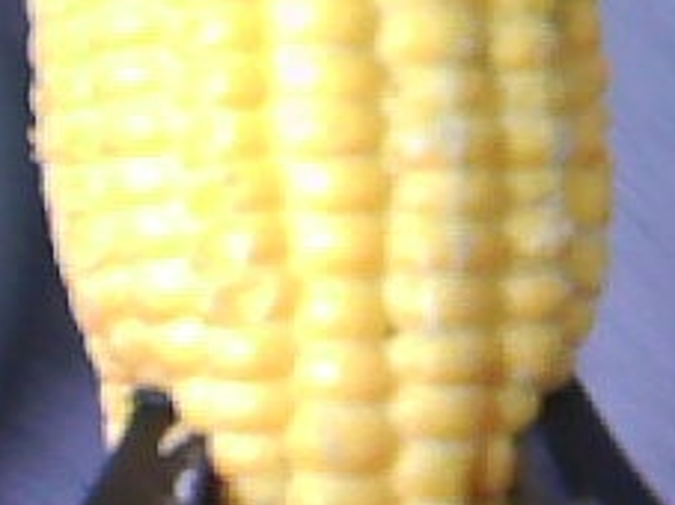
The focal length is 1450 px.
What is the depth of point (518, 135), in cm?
9.6
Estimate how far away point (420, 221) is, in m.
0.093
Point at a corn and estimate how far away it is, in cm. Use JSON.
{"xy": [319, 93], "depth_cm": 9.3}
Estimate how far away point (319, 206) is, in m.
0.092
